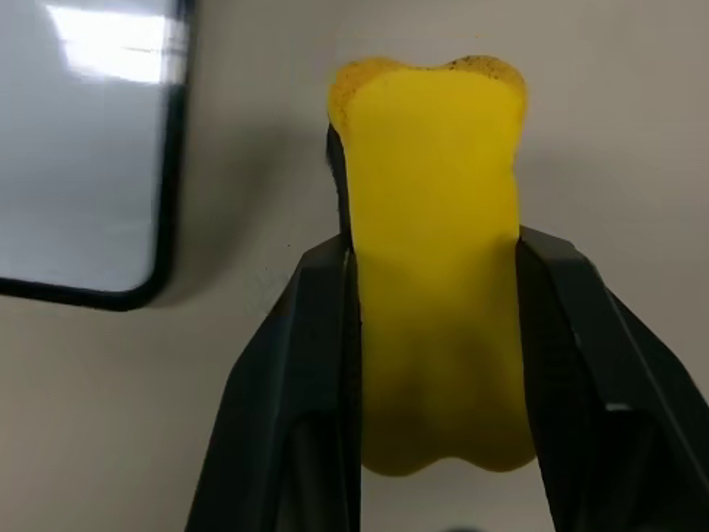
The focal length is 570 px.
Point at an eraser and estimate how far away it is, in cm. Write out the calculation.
Pixel: (429, 258)
Endpoints: (426, 67), (437, 459)
Apparent size = sqrt((437 - 426)^2 + (459 - 67)^2) = 392 px
Real size: about 6.2 cm
Distance = focal length * real size / apparent size = 570 * 6.2 / 392 = 9.0 cm
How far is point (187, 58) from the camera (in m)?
0.140
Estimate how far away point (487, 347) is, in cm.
8.9
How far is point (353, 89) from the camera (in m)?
0.094
